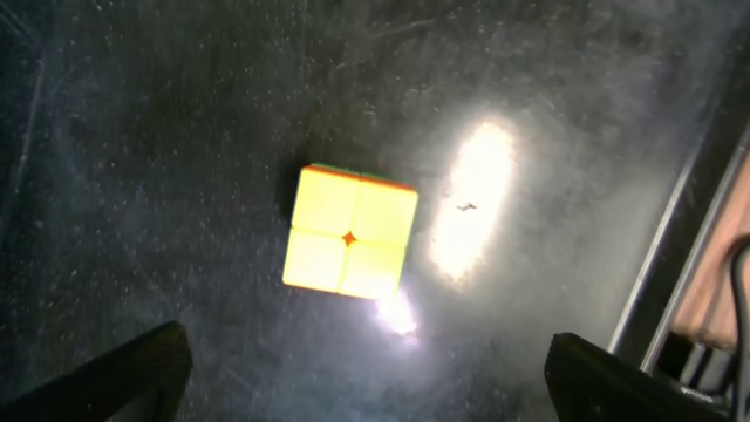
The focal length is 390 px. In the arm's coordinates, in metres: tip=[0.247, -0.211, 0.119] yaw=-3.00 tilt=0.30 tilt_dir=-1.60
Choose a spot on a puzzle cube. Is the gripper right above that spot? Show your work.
Puzzle cube: pixel (353, 230)
Going straight down, the gripper lands at: (366, 249)
Error right in the image ~ -0.007 m
Error up in the image ~ 0.009 m
Image right, in the arm's axes = (cos(yaw), sin(yaw)) = (cos(-3.00), sin(-3.00)) = (-0.990, -0.141)
Image up, in the arm's axes = (-sin(yaw), cos(yaw)) = (0.141, -0.990)
Move = error right * image right + error up * image up = -0.007 * (-0.990, -0.141) + 0.009 * (0.141, -0.990) = (0.008, -0.008) m
New position = tip + move = (0.247, -0.211) + (0.008, -0.008) = (0.255, -0.219) m
Distance to move = sqrt(0.008**2 + (-0.008)**2) = 0.011 m
Lined up (within 0.02 m)? 0.011 < 0.02, so yes
